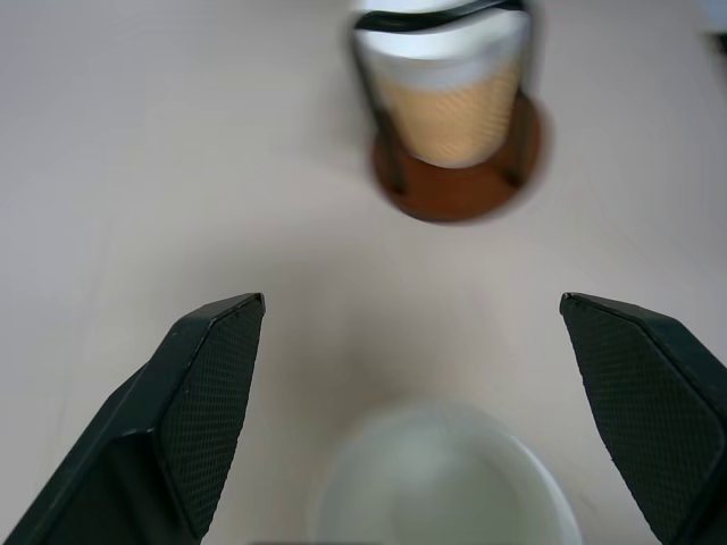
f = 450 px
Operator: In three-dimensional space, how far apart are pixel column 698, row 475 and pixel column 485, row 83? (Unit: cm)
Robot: 16.3 cm
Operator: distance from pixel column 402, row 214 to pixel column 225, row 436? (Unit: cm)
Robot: 19.9 cm
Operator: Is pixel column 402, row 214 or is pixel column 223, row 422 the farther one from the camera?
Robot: pixel column 402, row 214
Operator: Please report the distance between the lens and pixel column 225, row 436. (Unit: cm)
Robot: 7.8 cm
